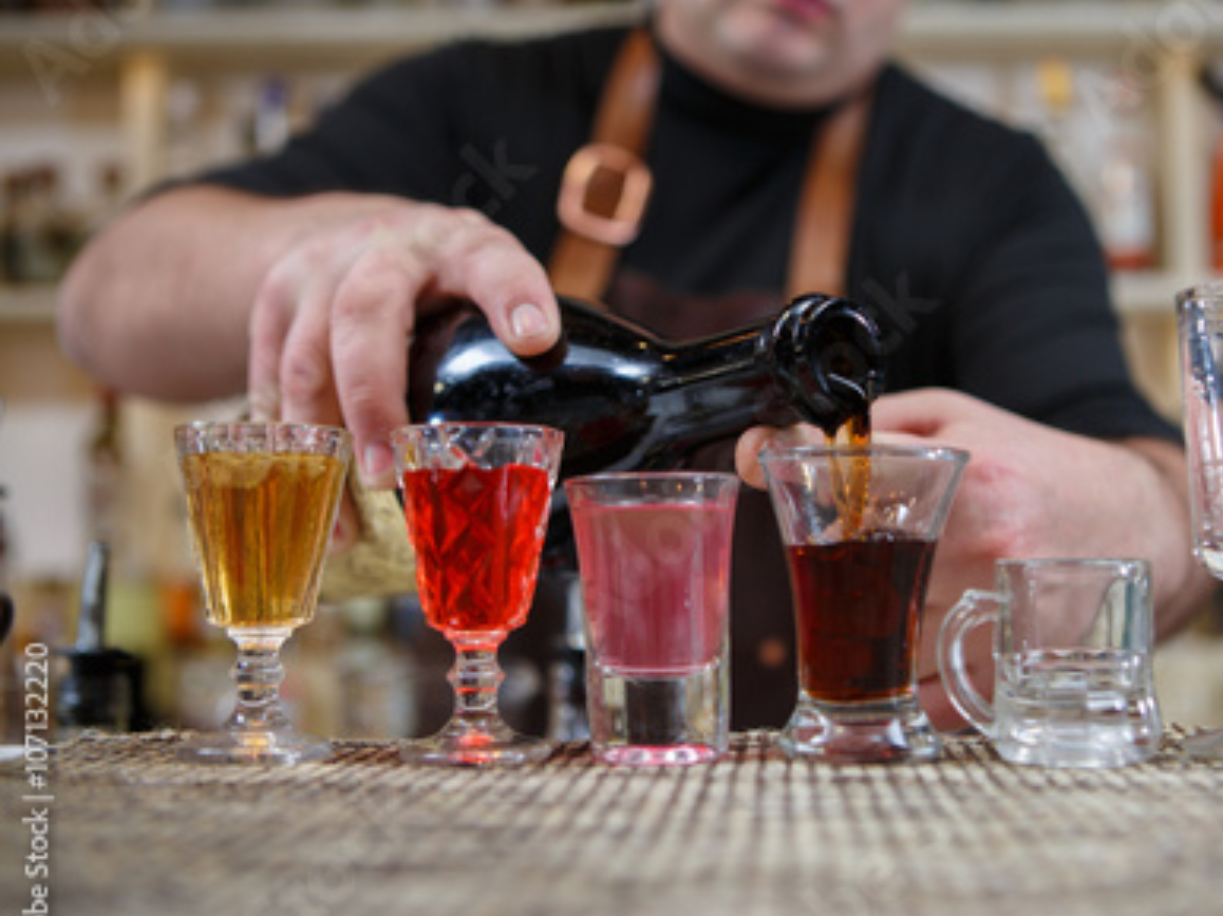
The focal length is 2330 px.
Estimate the physical length of the shot glass with pink drink at <657, 613> from the picture. Report lengths in centimeters. Number only.
Answer:
9.1
What's the grasp width for the shot glass with pink drink at <657, 613> (centimeters)? Number only.
Answer:
4.3
Please work out how wide the small empty glass mug at <1059, 664> is. Report lengths in centimeters. Number only.
Answer:
6.6
